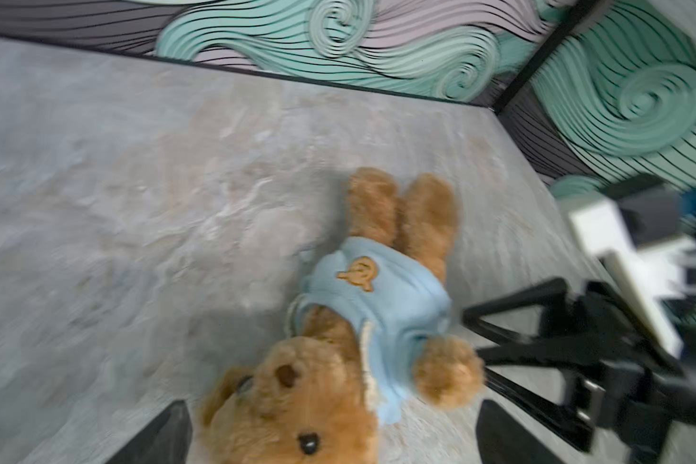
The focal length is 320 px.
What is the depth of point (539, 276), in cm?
51.1
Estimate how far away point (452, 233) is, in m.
0.322
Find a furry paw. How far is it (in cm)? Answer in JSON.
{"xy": [449, 365], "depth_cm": 20.3}
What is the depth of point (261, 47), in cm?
53.2
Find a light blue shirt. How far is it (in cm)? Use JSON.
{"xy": [399, 297], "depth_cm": 26.9}
